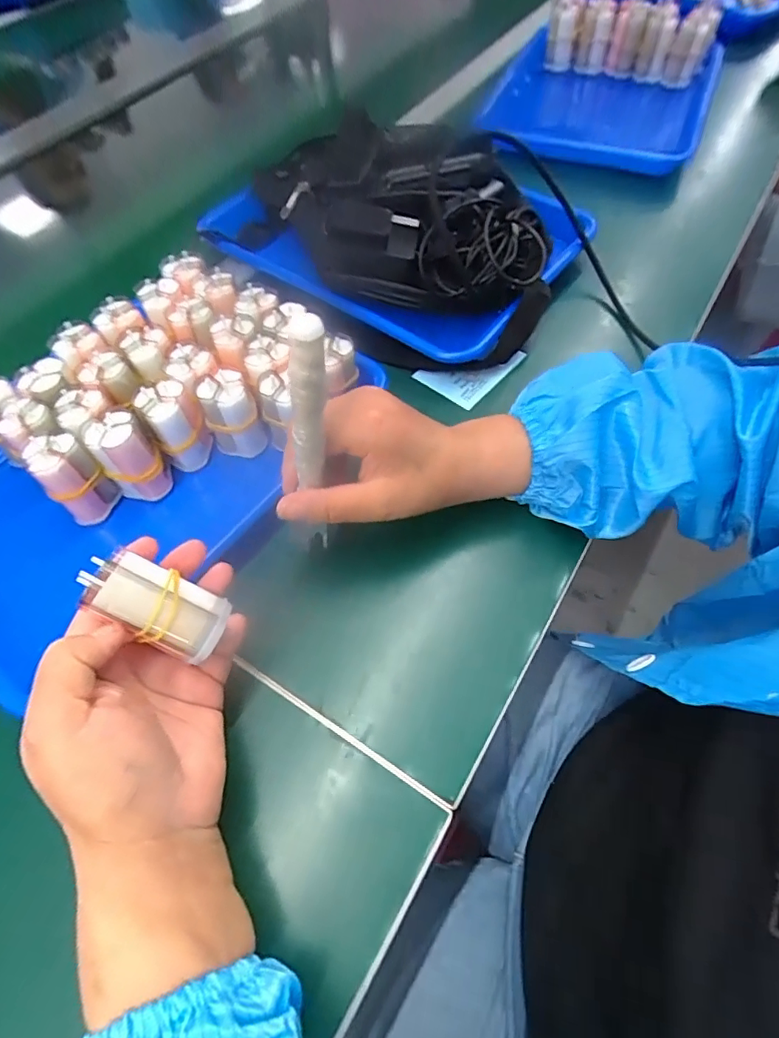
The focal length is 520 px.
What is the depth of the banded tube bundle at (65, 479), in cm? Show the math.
Endpoints: (31, 438), (102, 522)
Physical size ≈ 7.4 cm
Apparent size = √((102 − 31)² + (522 − 438)²) = 110 px
Distance from the camera = focal length × physical size / apparent size = 520 × 7.4 / 110 = 35.0 cm
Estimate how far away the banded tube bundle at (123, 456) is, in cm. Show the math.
Endpoints: (104, 415), (163, 499)
Physical size ≈ 7.1 cm
Apparent size = √((163 − 104)² + (499 − 415)²) = 103 px
Distance from the camera = focal length × physical size / apparent size = 520 × 7.1 / 103 = 35.8 cm
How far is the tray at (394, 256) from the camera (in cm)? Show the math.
Endpoints: (267, 168), (521, 350)
Physical size ≈ 29.0 cm
Apparent size = √((521 − 267)² + (350 − 168)²) = 312 px
Distance from the camera = focal length × physical size / apparent size = 520 × 29.0 / 312 = 48.3 cm
